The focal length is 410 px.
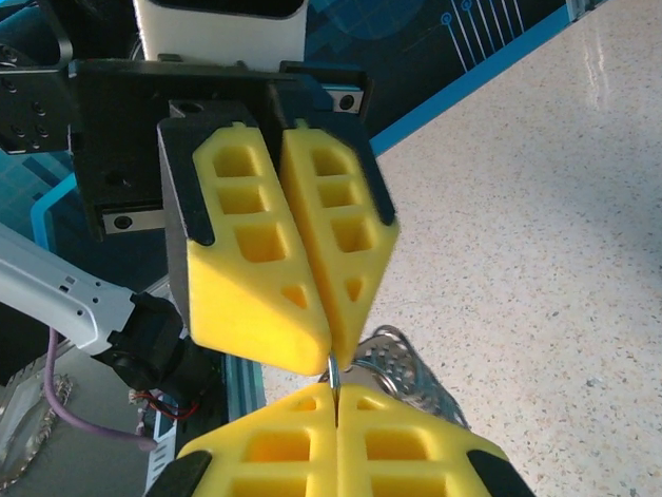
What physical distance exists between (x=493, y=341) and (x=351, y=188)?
300 millimetres

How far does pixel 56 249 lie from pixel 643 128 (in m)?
0.863

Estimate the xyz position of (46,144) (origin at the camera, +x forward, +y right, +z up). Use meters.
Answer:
(0.202, -0.140, 0.051)

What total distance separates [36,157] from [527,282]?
703mm

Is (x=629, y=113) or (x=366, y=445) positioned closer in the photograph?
(x=366, y=445)

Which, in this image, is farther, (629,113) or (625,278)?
(629,113)

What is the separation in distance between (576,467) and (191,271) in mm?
303

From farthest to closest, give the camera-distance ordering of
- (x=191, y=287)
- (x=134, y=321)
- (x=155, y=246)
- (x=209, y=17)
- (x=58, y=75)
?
(x=155, y=246), (x=134, y=321), (x=58, y=75), (x=209, y=17), (x=191, y=287)

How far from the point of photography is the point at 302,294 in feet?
0.303

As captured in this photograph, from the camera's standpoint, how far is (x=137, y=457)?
0.510 meters

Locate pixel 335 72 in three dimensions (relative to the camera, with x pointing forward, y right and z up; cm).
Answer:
(14.9, 0.2, 6.4)

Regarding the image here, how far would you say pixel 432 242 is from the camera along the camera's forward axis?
479 mm

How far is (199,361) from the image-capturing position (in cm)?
48.5

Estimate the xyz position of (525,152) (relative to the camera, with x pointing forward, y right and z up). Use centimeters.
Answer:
(49.2, 23.3, 11.5)

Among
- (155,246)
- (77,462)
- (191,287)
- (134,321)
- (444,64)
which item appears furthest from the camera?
(155,246)

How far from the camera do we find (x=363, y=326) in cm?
9.5

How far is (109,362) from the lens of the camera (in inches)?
16.62

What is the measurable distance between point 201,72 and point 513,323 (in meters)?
0.336

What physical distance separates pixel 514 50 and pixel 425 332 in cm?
53.2

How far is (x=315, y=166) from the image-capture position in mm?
117

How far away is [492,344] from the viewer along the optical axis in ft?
1.182

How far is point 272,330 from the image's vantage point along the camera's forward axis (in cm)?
9.1

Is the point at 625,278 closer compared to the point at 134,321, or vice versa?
the point at 625,278
